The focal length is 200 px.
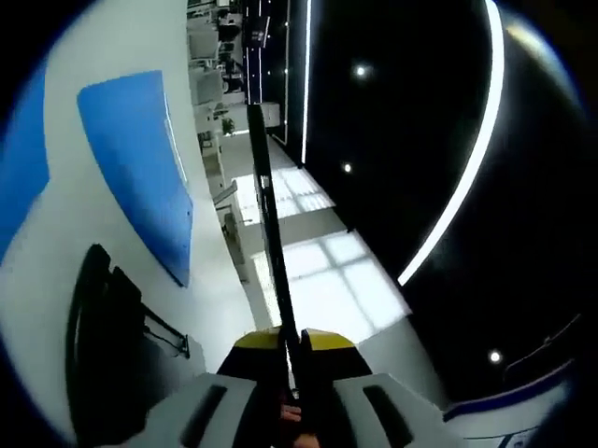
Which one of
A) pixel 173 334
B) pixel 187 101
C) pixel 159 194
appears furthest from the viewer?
pixel 187 101

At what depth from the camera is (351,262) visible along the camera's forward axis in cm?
286.2

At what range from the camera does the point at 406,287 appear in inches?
101.16

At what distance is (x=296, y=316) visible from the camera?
2.295 m

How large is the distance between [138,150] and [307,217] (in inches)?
132.77

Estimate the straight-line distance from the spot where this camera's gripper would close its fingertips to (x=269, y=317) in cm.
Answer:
236.4

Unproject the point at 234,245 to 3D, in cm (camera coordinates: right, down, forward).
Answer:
(-87.0, 12.0, 266.0)

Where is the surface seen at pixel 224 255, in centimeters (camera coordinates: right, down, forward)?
(-38.7, 9.7, 101.4)

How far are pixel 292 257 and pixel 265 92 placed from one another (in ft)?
18.239

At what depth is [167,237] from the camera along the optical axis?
247 mm

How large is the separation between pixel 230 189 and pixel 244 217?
2.158 m

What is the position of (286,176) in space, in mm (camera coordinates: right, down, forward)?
(-238, -1423, 4498)

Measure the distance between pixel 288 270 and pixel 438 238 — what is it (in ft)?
6.464

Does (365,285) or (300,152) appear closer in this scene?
(365,285)

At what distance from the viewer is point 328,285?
8.557ft

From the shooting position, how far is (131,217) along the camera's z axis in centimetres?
15.4

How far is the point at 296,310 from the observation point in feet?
7.745

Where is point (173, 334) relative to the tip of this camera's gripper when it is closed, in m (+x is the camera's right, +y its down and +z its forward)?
(-0.139, 0.061, 0.050)

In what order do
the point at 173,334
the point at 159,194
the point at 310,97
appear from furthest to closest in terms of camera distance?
the point at 310,97 → the point at 159,194 → the point at 173,334

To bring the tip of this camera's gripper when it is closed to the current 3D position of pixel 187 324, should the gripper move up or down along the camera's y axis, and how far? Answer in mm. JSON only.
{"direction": "down", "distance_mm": 81}

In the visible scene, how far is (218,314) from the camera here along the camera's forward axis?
1.530 ft

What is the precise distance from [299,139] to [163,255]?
17.191 ft

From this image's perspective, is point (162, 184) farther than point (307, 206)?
No

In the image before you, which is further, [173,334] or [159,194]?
[159,194]

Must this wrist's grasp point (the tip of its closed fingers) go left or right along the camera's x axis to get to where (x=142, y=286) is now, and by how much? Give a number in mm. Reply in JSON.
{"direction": "left", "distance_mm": 158}

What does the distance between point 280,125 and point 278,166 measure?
1862 millimetres

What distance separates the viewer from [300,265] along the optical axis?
281.7cm
